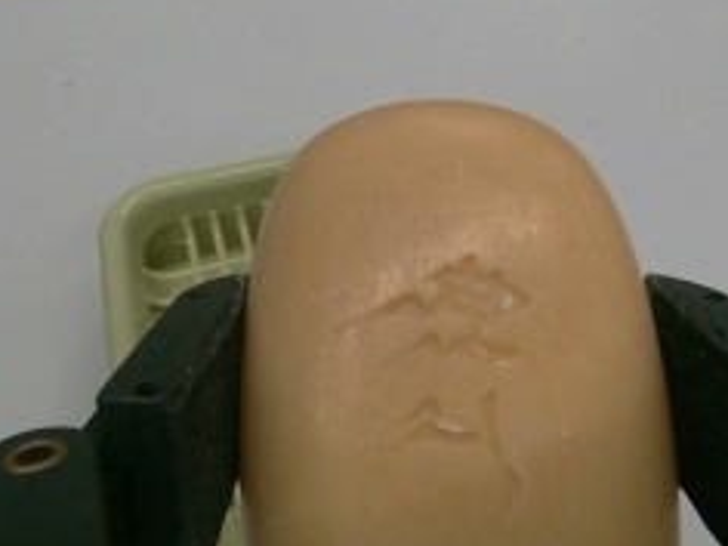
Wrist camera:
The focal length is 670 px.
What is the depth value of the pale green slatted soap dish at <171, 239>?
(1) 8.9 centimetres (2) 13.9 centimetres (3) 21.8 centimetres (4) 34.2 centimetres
3

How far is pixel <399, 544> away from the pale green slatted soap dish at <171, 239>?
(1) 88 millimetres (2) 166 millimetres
2

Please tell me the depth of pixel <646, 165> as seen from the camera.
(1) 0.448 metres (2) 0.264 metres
2

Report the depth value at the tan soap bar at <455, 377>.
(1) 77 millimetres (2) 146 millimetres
1

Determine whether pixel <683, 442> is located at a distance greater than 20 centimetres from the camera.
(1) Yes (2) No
2

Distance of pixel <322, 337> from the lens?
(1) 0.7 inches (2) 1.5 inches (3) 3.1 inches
3

